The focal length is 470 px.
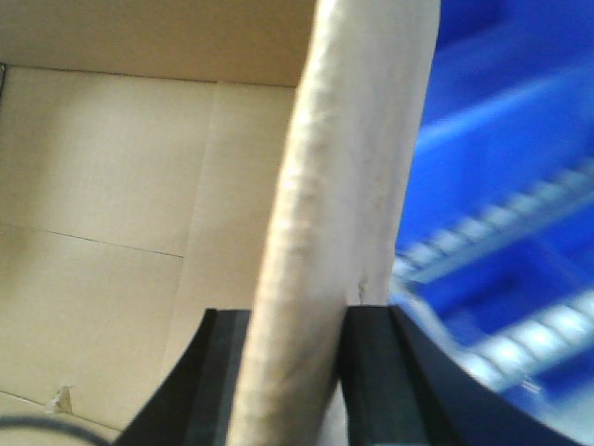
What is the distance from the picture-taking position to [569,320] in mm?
451

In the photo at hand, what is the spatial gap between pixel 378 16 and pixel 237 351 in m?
0.075

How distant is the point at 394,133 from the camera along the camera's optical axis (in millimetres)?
145

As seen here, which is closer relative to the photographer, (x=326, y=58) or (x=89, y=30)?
(x=326, y=58)

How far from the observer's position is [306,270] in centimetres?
7.7

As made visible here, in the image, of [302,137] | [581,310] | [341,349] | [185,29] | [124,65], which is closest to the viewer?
[302,137]

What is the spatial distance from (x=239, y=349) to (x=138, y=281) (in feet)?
0.923

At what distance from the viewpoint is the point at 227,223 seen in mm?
335

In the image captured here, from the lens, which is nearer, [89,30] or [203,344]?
[203,344]

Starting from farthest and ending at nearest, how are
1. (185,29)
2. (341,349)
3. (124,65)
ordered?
(124,65) → (185,29) → (341,349)

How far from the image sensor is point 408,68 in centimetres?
14.8

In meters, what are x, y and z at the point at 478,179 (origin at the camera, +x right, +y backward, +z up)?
(0.210, -0.550, 0.050)

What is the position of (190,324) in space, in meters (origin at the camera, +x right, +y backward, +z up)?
(-0.075, -0.334, -0.071)

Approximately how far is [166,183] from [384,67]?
272 mm

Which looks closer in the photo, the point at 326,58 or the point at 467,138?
the point at 326,58

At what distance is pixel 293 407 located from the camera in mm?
79

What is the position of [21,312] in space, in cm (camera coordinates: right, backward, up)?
(-21.4, -37.1, -6.9)

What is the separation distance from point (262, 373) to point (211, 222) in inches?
10.68

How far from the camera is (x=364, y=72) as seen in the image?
3.70 inches

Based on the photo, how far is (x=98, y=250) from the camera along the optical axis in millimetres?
365

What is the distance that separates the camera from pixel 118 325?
35.5 cm

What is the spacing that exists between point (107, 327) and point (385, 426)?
32.4cm

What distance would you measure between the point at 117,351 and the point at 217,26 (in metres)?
0.240
